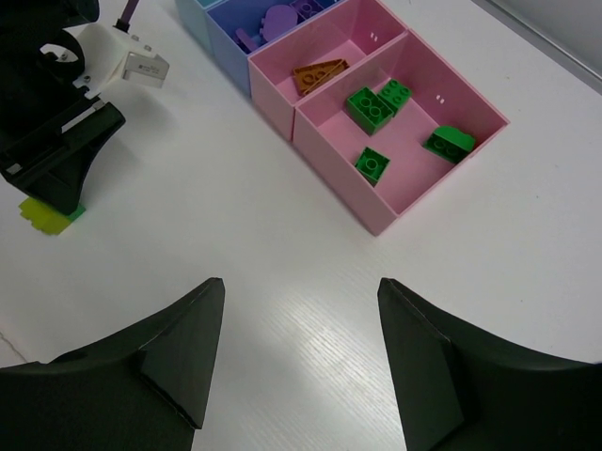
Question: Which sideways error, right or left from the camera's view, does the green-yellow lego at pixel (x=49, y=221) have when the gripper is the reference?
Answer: left

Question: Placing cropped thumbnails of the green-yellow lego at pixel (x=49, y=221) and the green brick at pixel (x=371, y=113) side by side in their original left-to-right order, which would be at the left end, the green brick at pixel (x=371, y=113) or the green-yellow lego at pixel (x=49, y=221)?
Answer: the green-yellow lego

